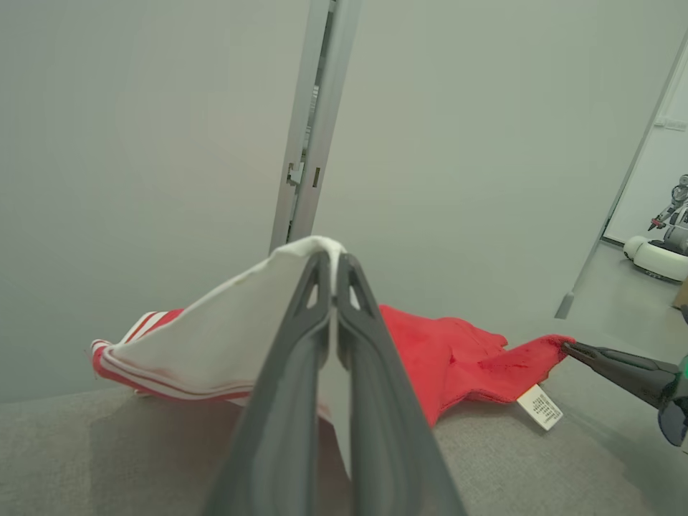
- camera depth of the spot at x=79, y=119: 41.5cm
- camera depth of the spot at x=608, y=191: 102.5cm
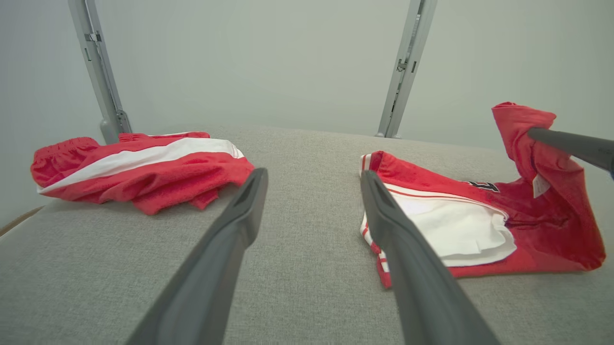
- camera depth of the spot at x=177, y=78: 80.6cm
- camera depth of the spot at x=312, y=34: 73.1cm
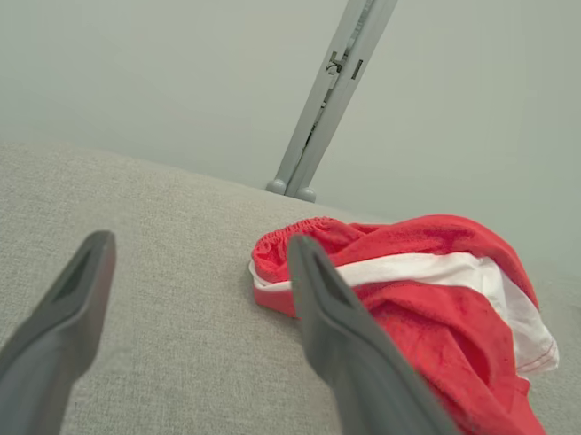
- camera depth of the spot at x=254, y=276: 31.6cm
- camera depth of the spot at x=35, y=149: 39.6cm
